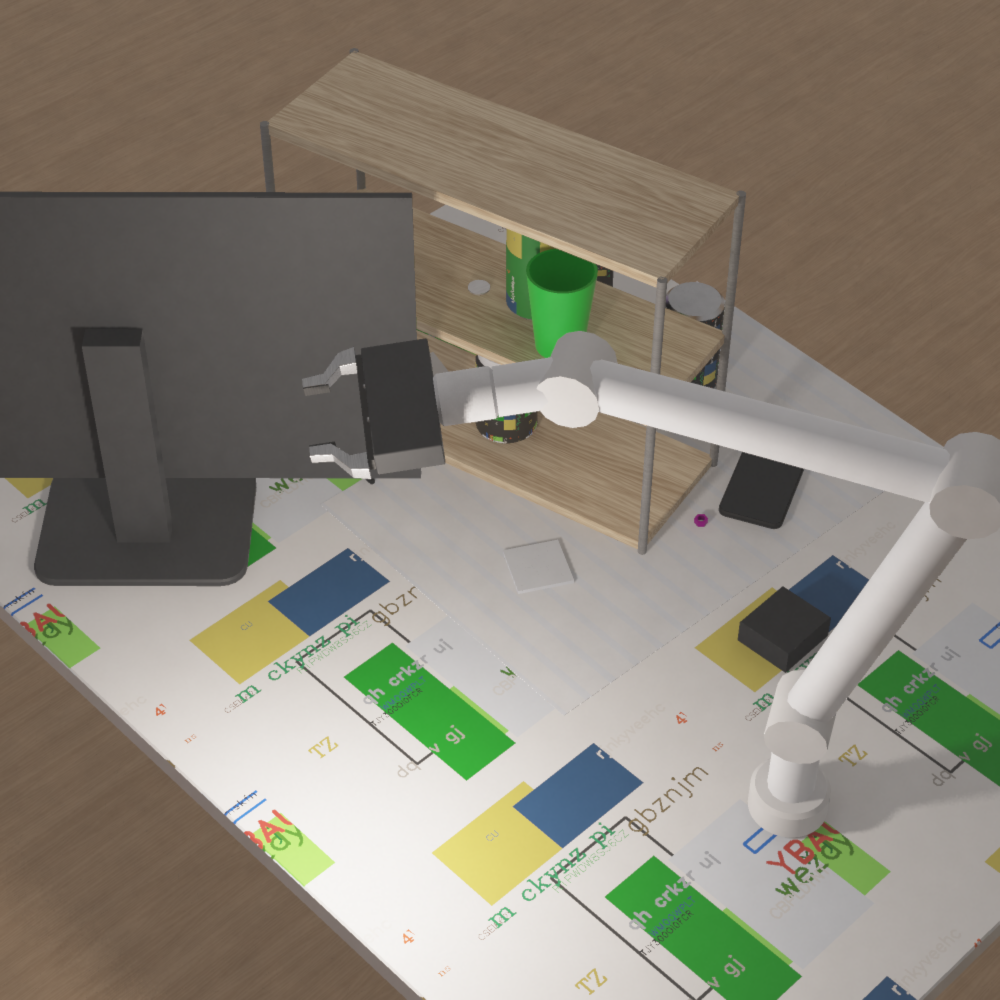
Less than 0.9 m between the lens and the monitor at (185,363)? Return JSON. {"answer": false}
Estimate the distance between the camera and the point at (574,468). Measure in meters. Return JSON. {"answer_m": 2.28}
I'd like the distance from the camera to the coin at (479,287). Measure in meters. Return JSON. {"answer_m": 2.21}
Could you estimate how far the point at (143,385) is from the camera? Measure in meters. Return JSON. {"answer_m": 2.05}
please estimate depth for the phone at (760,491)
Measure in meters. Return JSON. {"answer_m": 2.26}
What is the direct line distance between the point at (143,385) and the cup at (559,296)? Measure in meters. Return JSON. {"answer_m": 0.41}
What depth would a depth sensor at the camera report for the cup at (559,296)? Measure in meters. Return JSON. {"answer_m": 2.06}
